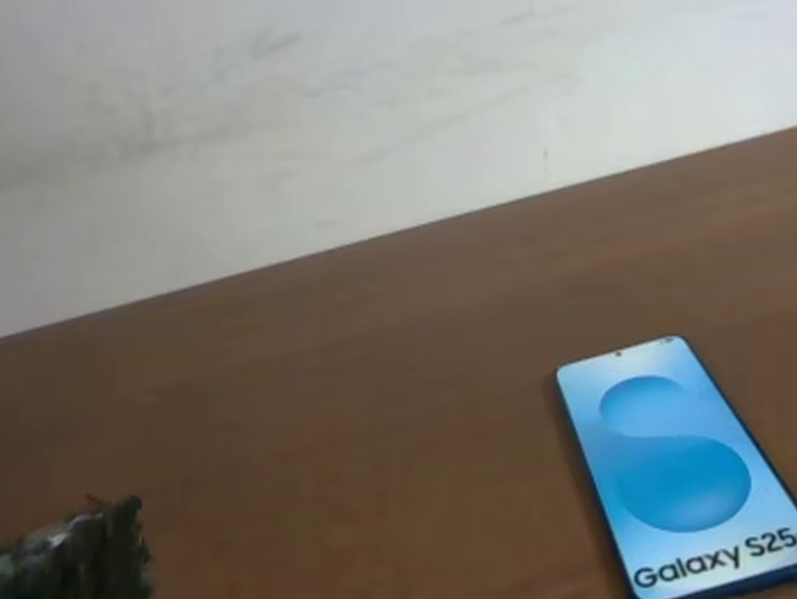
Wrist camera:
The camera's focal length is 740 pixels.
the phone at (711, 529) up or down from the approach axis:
down
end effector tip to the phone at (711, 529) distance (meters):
0.23
